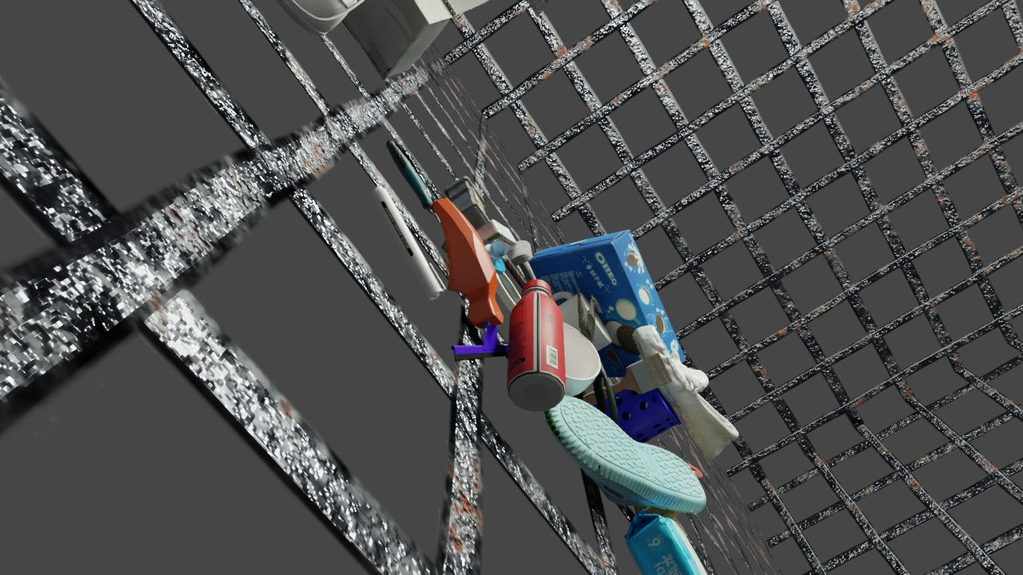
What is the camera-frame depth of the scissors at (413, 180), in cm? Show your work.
Opposite edges: (388, 140), (433, 211)
True size parallel to the image plane ≈ 11.0 cm
Apparent size = √((433 - 388)² + (211 - 140)²) = 84 px
Focal length ≈ 730 px
Depth = focal length × true size / apparent size = 730 × 11.0 / 84 = 95.6 cm
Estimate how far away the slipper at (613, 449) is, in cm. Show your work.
Opposite edges: (545, 414), (704, 508)
True size parallel to the image plane ≈ 22.1 cm
Apparent size = √((704 - 545)² + (508 - 414)²) = 185 px
Depth = focal length × true size / apparent size = 730 × 22.1 / 185 = 87.2 cm
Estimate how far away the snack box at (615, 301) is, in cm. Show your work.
Opposite edges: (565, 243), (622, 376)
True size parallel to the image plane ≈ 23.7 cm
Apparent size = √((622 - 565)² + (376 - 243)²) = 145 px
Depth = focal length × true size / apparent size = 730 × 23.7 / 145 = 119.3 cm
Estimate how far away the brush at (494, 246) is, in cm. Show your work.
Opposite edges: (482, 224), (505, 271)
True size parallel to the image plane ≈ 6.7 cm
Apparent size = √((505 - 482)² + (271 - 224)²) = 52 px
Depth = focal length × true size / apparent size = 730 × 6.7 / 52 = 94.1 cm
